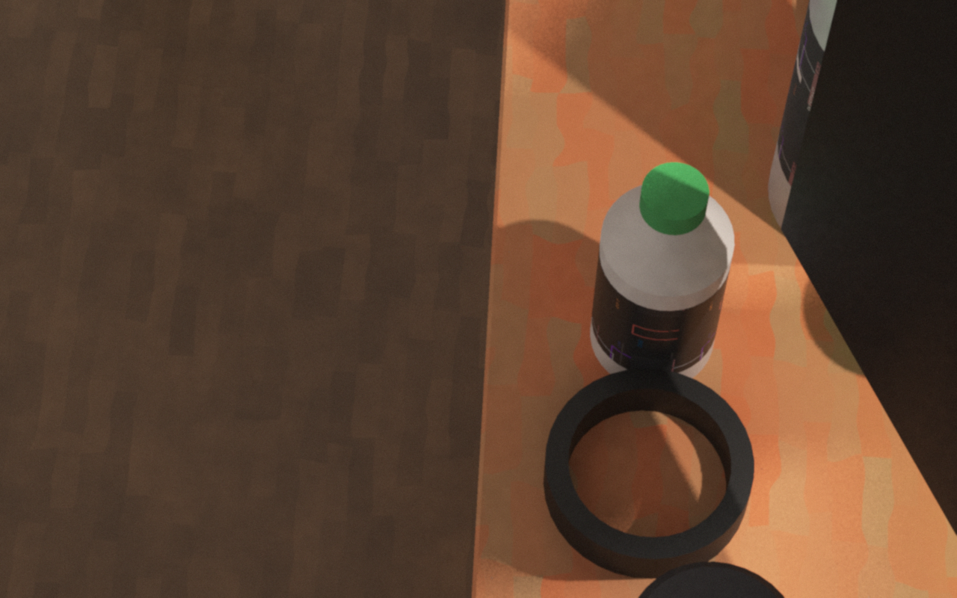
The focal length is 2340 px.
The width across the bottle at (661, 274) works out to 0.059 meters.
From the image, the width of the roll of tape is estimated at 0.096 meters.
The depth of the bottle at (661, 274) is 1.044 meters.
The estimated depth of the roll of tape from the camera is 1.113 meters.
